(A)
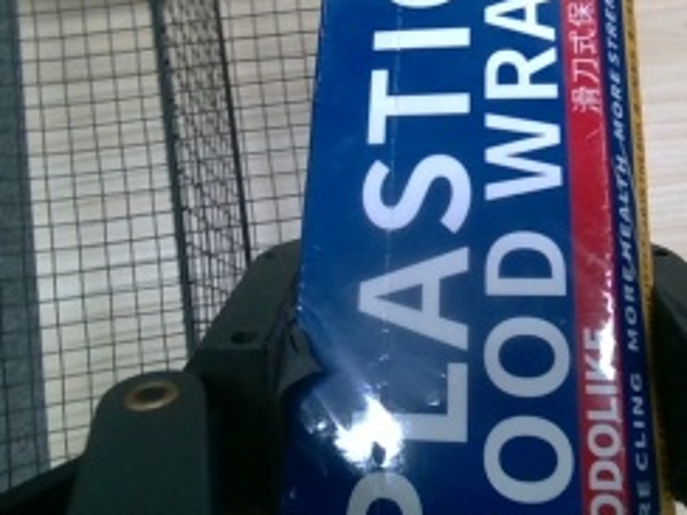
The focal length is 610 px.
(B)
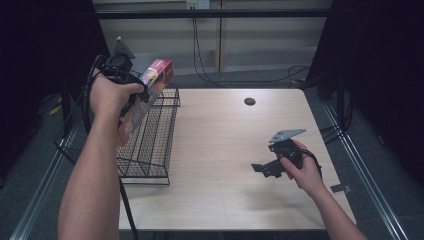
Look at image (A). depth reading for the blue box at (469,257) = 81 millimetres
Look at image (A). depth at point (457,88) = 89 millimetres
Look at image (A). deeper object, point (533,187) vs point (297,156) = point (297,156)
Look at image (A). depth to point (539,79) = 86 millimetres
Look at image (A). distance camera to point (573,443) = 72 millimetres
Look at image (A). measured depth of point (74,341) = 361 millimetres
